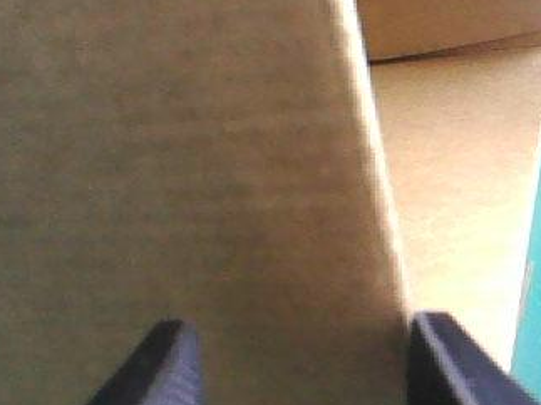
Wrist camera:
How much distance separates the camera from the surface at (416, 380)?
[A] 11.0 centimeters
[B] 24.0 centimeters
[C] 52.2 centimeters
[A]
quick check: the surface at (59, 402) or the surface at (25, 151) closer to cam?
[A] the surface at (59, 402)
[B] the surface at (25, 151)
[B]
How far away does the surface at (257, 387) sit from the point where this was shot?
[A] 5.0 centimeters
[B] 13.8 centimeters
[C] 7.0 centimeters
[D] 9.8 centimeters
[B]
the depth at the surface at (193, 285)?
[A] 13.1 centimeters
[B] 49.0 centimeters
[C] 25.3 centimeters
[A]
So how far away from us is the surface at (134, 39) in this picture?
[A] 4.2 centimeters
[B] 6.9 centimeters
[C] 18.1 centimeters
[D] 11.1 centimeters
[D]
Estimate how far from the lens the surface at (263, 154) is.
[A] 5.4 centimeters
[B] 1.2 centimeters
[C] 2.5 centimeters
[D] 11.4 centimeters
[D]
